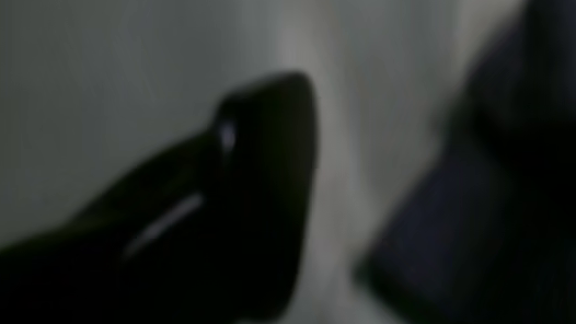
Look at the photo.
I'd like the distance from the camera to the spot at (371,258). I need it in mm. I'd estimate 145 millimeters.
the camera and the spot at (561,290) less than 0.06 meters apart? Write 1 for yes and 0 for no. 0
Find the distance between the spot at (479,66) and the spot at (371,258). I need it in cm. The distance is about 5.6 centimeters.
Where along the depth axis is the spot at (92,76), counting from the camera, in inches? It's about 6.8 inches away.
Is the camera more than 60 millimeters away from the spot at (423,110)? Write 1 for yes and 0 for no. 1
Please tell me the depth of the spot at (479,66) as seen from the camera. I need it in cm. It's about 14.6 centimeters away.
